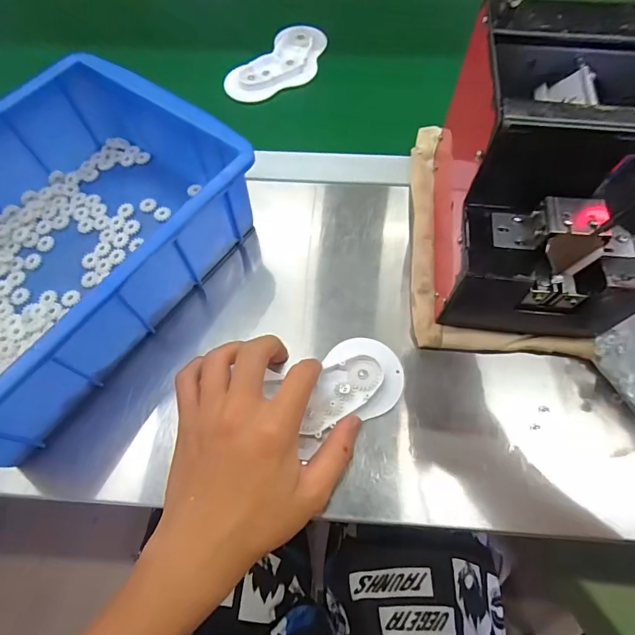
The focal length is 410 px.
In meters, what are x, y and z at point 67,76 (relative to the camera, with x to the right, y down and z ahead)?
(-0.215, -0.207, 0.352)

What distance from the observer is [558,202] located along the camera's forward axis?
253mm

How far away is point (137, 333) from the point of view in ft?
1.04

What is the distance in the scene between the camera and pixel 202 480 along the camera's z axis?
0.25 m

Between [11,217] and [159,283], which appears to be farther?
[11,217]

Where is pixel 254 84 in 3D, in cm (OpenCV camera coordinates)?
(-7.1, -26.5, 46.5)

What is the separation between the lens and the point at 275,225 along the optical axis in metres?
0.54

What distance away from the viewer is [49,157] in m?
0.38

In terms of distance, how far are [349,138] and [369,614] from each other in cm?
47.7

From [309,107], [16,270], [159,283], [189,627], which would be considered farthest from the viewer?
[309,107]

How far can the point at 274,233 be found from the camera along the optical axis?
1.764 feet

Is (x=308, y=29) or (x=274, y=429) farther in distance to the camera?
(x=308, y=29)

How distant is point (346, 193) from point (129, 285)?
1.123 feet

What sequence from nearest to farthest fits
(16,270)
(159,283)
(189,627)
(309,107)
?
(189,627)
(159,283)
(16,270)
(309,107)

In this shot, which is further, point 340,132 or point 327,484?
point 340,132

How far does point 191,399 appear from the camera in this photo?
0.28 meters

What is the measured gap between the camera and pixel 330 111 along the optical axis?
0.47 meters

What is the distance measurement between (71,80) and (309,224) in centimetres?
29.1

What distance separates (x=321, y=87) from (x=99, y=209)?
279mm

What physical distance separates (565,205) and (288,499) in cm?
24.7

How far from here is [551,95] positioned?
0.871 feet

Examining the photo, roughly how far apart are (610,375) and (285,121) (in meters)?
0.40

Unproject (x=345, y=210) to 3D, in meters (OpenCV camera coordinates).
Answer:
(0.038, -0.144, 0.551)
